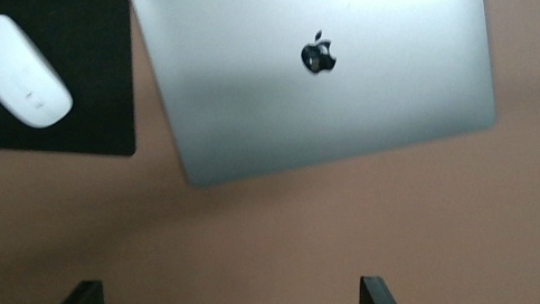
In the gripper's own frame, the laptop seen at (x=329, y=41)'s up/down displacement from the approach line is 11.7 cm up.
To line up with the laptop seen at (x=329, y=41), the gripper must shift right.
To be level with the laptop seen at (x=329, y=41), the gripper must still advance 24.1 cm.
